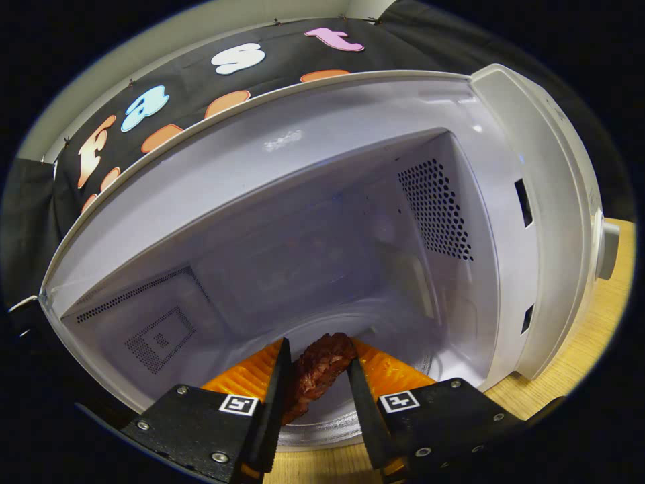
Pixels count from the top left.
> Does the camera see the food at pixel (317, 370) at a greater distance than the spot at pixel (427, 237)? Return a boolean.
false
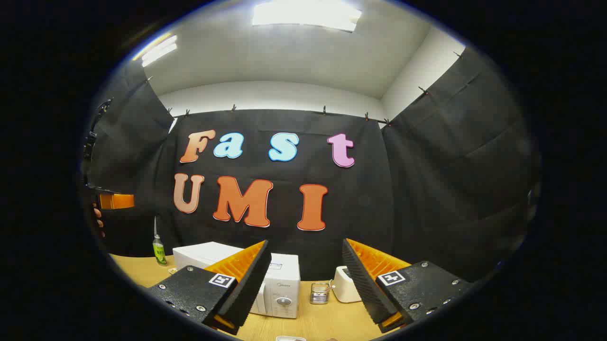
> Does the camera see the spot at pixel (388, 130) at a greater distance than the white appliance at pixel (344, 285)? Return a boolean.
true
